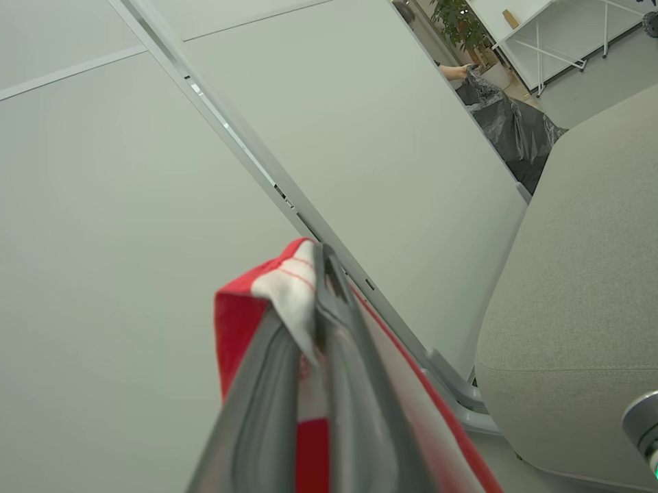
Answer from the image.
So how far away from us is the spot at pixel (109, 382) in this picture (centimeters)?
approx. 51.8 cm
camera to the spot at pixel (332, 37) distance pls
Use centimeters.
approx. 102.5 cm
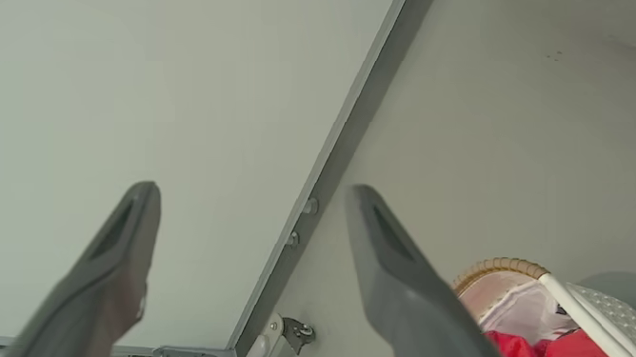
So how far away from us is the spot at pixel (315, 347) in this picture (centimeters)?
approx. 93.5 cm
camera to the spot at pixel (617, 101) distance pls
Use centimeters.
approx. 53.7 cm
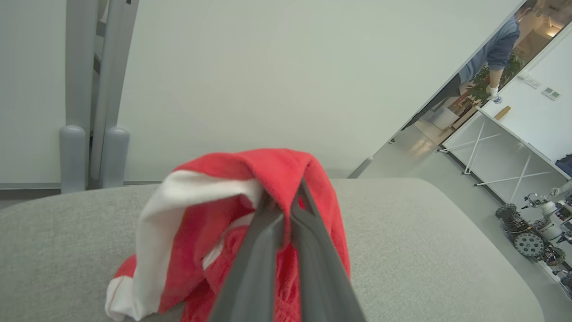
So how far away from us is the spot at pixel (86, 272) in this picture (centimeters)?
approx. 18.0 cm
camera to the spot at pixel (199, 136) distance pls
Use centimeters.
approx. 57.4 cm
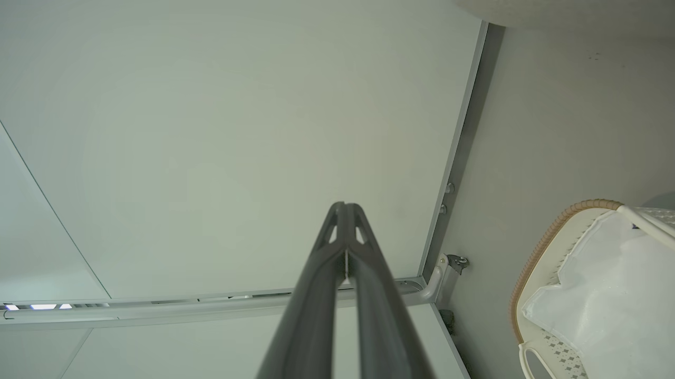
So how far away from us is the spot at pixel (545, 262) in this picture (centimeters)?
approx. 41.1 cm
camera to the spot at pixel (100, 257) distance pls
Use centimeters.
approx. 84.2 cm
